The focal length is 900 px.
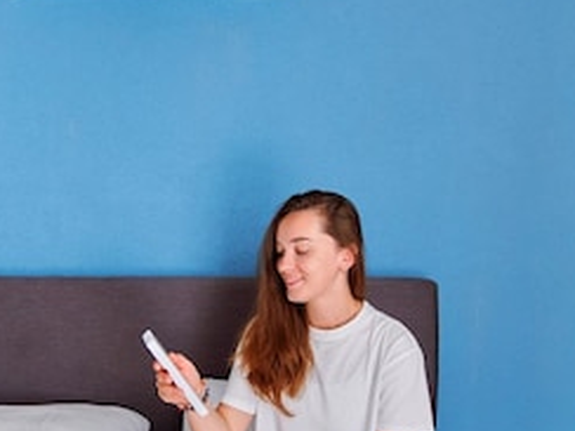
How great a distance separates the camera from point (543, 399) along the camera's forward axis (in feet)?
9.35

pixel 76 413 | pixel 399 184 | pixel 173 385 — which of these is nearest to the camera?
pixel 173 385

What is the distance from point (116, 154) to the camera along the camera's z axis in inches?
106

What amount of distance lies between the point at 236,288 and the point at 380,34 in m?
0.89

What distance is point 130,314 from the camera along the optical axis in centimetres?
261

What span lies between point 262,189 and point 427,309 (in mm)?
602

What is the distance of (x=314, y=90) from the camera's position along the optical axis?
2761 mm

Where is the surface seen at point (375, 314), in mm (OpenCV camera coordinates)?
(200, 230, 2114)

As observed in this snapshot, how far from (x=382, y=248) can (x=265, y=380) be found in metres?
0.87

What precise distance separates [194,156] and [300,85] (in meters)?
0.39

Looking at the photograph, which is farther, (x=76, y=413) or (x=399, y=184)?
(x=399, y=184)

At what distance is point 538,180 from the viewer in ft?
9.34

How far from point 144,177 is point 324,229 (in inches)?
33.1

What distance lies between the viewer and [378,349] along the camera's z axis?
2031mm

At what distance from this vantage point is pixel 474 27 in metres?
2.82

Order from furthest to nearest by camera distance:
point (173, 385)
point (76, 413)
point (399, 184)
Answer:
1. point (399, 184)
2. point (76, 413)
3. point (173, 385)

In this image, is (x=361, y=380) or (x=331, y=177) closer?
(x=361, y=380)

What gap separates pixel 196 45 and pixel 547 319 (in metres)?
1.36

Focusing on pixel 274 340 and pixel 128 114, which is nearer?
pixel 274 340

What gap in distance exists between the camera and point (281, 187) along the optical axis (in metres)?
2.74

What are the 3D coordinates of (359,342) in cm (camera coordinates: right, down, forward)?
(16, 29, 206)

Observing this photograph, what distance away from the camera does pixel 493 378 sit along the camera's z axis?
284 centimetres

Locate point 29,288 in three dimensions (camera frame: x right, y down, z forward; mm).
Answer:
(-763, 216, 2581)
